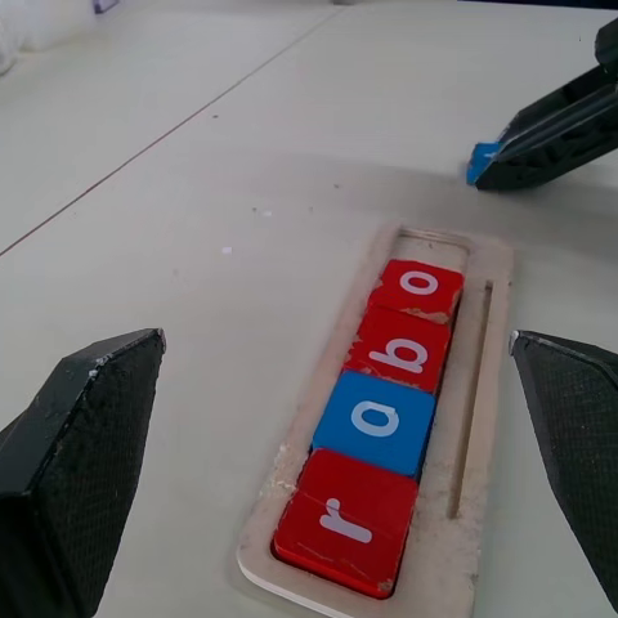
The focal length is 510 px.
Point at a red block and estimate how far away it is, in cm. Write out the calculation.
Pixel: (341, 531)
Edge pixels: (290, 502), (405, 542)
Apparent size = sqrt((405 - 290)^2 + (542 - 502)^2) = 122 px
Real size ≈ 3.2 cm
Distance from the camera = focal length * real size / apparent size = 510 * 3.2 / 122 = 13.4 cm
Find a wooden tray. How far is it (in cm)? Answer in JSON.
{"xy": [439, 567], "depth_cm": 13.4}
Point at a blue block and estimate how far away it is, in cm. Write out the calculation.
Pixel: (376, 421)
Edge pixels: (326, 407), (427, 437)
Apparent size = sqrt((427 - 326)^2 + (437 - 407)^2) = 105 px
Real size ≈ 3.2 cm
Distance from the camera = focal length * real size / apparent size = 510 * 3.2 / 105 = 15.5 cm
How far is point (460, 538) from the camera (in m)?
0.14
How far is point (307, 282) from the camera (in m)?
0.23
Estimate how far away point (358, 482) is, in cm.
14.5
